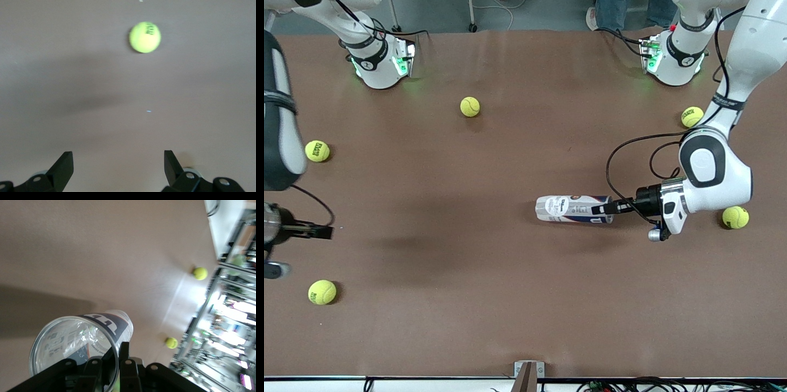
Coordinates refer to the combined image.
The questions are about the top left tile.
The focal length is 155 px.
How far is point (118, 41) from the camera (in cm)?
38.4
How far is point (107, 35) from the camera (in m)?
0.377
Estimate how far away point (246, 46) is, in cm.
41.5
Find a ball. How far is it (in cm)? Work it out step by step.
Pixel: (144, 37)
Edges: (129, 37), (161, 37)
Apparent span = 161 - 129 = 32 px
Actual span ≈ 7.2 cm
Distance = focal length * actual span / apparent span = 155 * 7.2 / 32 = 34.9 cm
